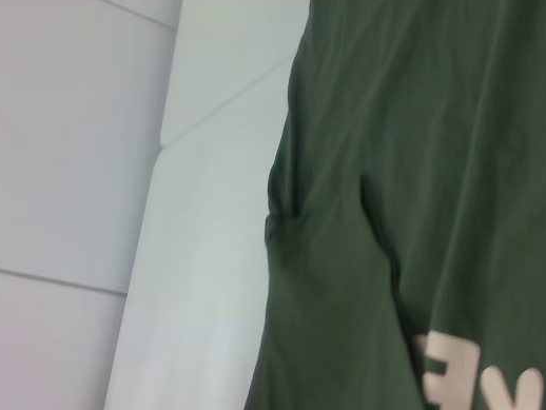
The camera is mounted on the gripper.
Query: What depth does the camera see the surface at <61, 264> at?
Result: It's about 83.0 centimeters away.
Query: depth of the surface at <431, 33>
Result: I'd estimate 39.5 centimeters.
Query: For this image, determine the depth of the surface at <5, 100>.
Result: I'd estimate 82.5 centimeters.
Query: How far would I have to move to get from the surface at <431, 33> to the surface at <61, 264> in a straight line?
Result: Estimated: 59.8 centimeters.
